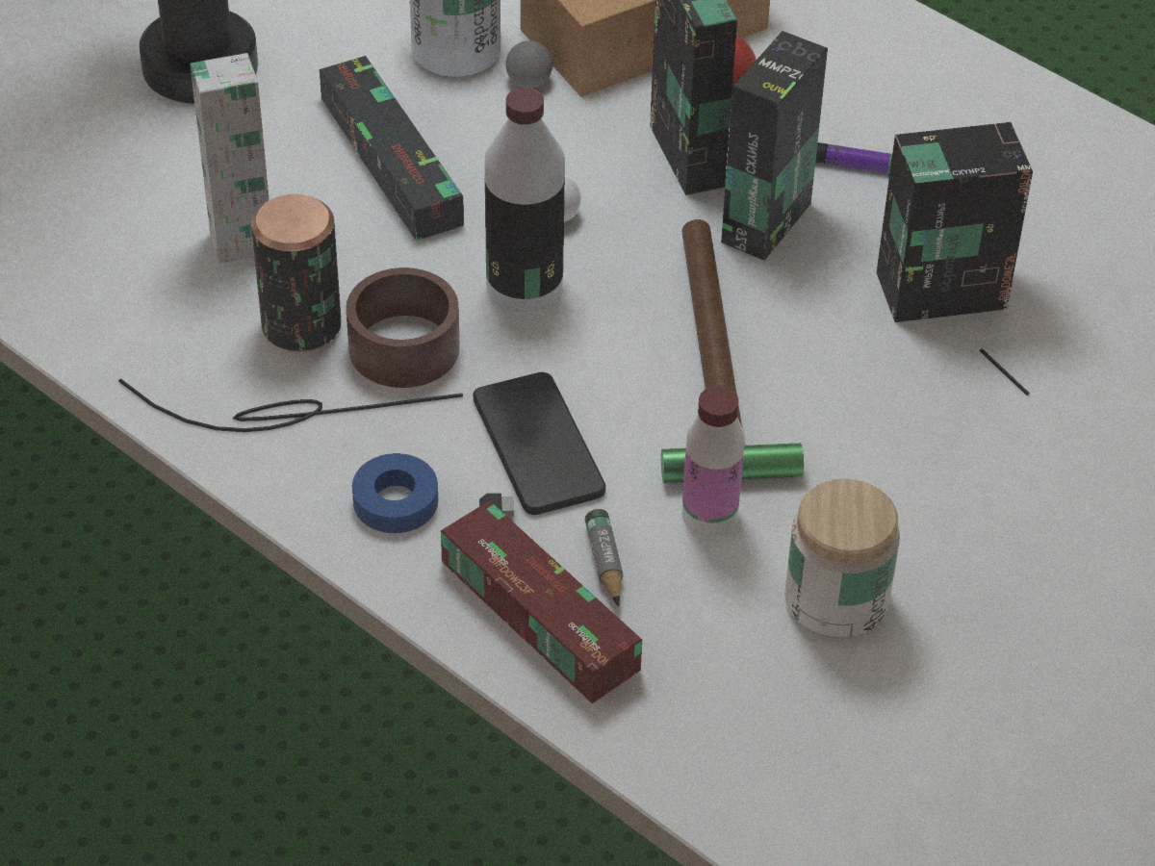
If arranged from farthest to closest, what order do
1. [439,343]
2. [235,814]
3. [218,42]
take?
[235,814], [218,42], [439,343]

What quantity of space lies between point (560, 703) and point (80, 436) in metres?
1.272

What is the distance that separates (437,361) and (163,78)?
43.2cm

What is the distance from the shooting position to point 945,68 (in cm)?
244.1

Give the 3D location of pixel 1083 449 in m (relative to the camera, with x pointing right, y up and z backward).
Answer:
(0.405, -0.013, -2.118)

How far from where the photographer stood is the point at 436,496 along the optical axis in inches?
80.88

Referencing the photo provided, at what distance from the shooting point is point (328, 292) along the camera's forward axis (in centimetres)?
214.3

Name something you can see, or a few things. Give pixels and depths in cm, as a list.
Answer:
- hammer (721,362): 214.3 cm
- box (541,601): 195.3 cm

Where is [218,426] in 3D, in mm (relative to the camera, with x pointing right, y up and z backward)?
(-287, 5, -2116)

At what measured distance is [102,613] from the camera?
288.4cm

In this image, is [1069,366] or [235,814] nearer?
[1069,366]

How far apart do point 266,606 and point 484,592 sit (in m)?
0.945

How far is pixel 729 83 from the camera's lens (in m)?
2.237

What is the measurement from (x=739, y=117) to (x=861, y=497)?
1.264 feet

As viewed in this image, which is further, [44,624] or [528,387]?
[44,624]

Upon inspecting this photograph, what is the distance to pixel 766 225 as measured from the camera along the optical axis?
2232mm

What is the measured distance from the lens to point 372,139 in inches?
90.85

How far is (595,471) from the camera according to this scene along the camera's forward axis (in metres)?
2.083
